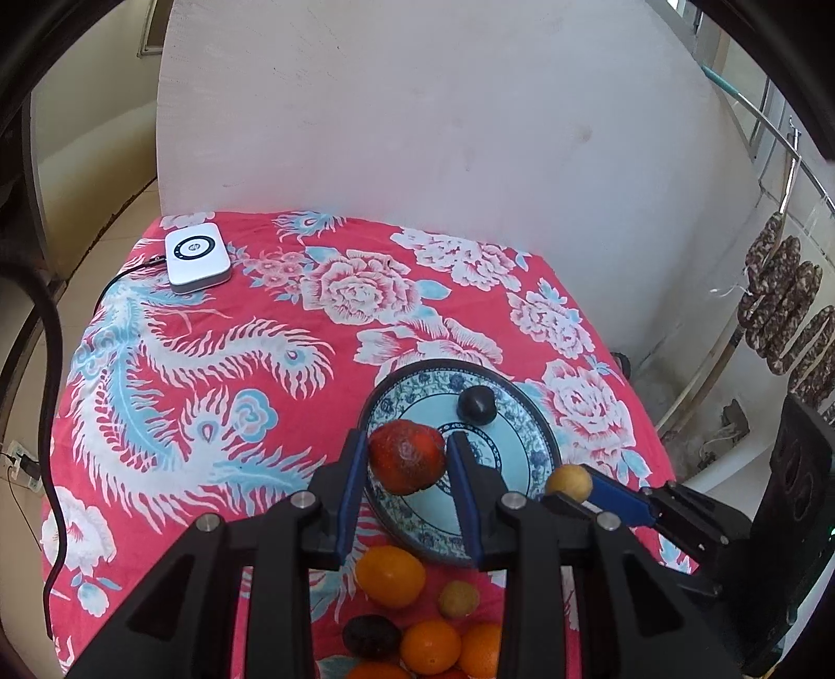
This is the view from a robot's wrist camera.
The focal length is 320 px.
- Find which of the yellow fruit at [458, 599] and the red floral cloth lies farther from the camera.
- The red floral cloth is further.
- how far apart the yellow fruit at [458, 599] and the blue-patterned plate at [527, 418]
Measure in m. A rough figure will do.
- My estimate is 0.14 metres.
- Which one is less deep in the scene, the blue-patterned plate or the red fruit at [407, 457]?
- The red fruit is closer to the camera.
- How wide is the dark plum from the gripper's point of view (m)? A rough figure will do.
- I'd put it at 0.03 metres.
- What's the z-distance of the dark plum from the camera (m)? A rough figure will do.
- Roughly 0.21 metres from the viewpoint.
